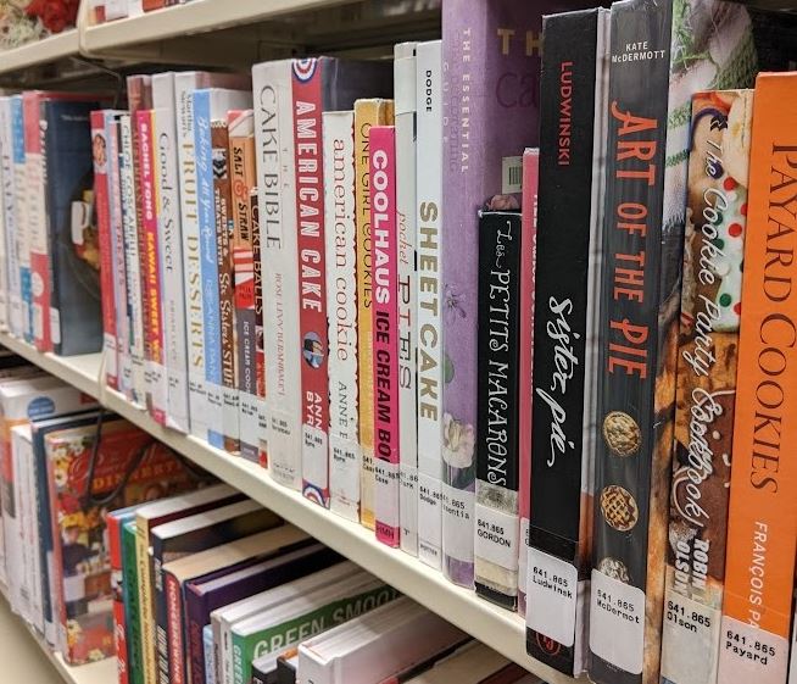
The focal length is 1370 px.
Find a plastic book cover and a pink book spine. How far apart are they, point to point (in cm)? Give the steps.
Plastic book cover: at (566, 335), depth ≈ 55.5 cm
Pink book spine: at (525, 354), depth ≈ 58.2 cm
Offset in the image plane ≈ 1.6 cm
Depth offset = 58.2 − 55.5 = 2.7 cm
Total distance = √(offset in the image plane² + depth offset²) = √(1.6² + 2.7²) = 3.1 cm
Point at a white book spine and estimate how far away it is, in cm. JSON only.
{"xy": [430, 300], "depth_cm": 63.0}
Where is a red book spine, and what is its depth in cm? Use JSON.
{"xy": [311, 276], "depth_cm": 71.2}
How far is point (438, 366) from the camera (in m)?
0.632
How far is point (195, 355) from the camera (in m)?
0.834
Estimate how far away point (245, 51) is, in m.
0.953
